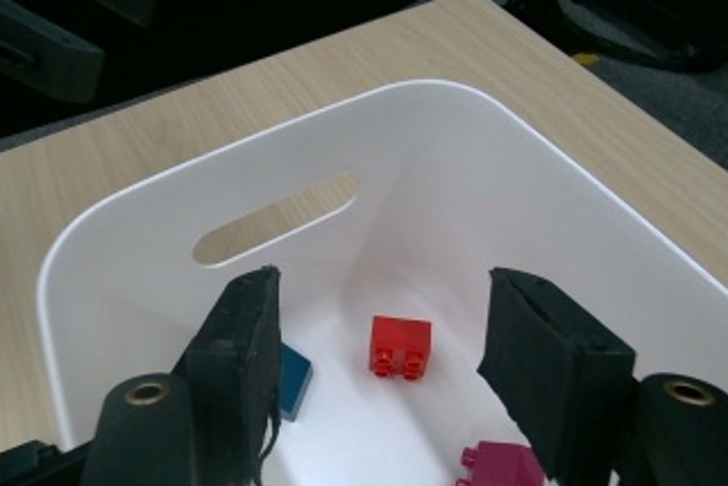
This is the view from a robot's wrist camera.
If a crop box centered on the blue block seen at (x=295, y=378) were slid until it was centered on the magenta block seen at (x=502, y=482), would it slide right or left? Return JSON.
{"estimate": "right"}

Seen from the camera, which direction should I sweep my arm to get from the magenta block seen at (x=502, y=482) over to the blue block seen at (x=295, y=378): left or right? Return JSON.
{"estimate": "left"}

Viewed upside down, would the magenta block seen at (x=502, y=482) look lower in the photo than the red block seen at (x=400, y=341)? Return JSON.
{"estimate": "no"}

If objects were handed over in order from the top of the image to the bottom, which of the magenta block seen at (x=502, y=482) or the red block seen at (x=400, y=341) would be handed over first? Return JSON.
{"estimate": "the red block"}

